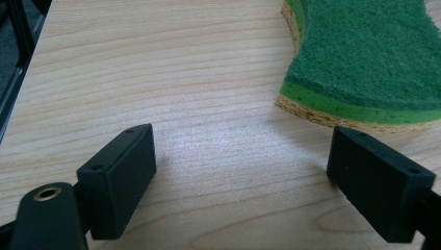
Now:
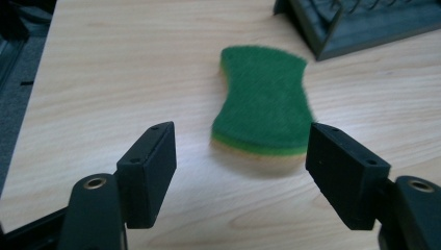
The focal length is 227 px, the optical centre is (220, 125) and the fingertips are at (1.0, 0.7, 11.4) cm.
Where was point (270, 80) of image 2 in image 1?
[375, 8]
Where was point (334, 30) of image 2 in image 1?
out of view
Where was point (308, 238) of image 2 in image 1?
out of view
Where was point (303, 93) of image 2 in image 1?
[431, 25]
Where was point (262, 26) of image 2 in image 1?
out of view
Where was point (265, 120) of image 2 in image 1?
[376, 64]
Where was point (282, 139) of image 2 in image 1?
[406, 94]
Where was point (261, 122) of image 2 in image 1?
[369, 67]
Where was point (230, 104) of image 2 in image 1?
[314, 41]
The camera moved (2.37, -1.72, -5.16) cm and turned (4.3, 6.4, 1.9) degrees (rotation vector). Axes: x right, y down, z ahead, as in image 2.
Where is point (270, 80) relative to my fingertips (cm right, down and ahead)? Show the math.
In image 1: (375, 8)
Lens distortion: small
Without the rotation = (375, 8) rotated by (-4.3, -6.4, -1.9) degrees = (333, 31)
Parallax in x = 333 - 270 = 63 px
Pixels from centre = 333 - 220 = 113 px
Depth = (focal length * move right - pixels from centre * move ahead) / parallax = (227 * 2.37 - 113 * (-5.16)) / 63 = (537.99 - (-583.08)) / 63 = 1121.07 / 63 = 17.8 cm
Right of the camera = (x - centre x) * depth / focal length = (270 - 220) * 17.8 / 227 = 3.9 cm
Down from the camera = (y - centre y) * depth / focal length = (80 - 125) * 17.8 / 227 = -3.5 cm
From the fingertips = (right, down, depth) - fingertips = (3.9, -3.5, 17.8) - (1.0, 0.7, 11.4) = (2.9, -4.2, 6.4) cm
Would the fingertips close on that exact spot? no
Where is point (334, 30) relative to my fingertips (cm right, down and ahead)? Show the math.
In image 1: out of view, so can't triangulate
Estimated depth ≈ 22.4 cm
Right of the camera ≈ 11.4 cm
Down from the camera ≈ -9.5 cm
From the fingertips = (right, down, depth) - fingertips = (11.4, -9.5, 22.4) - (1.0, 0.7, 11.4) = (10.4, -10.2, 11.0) cm
Would the fingertips close on that exact spot? no
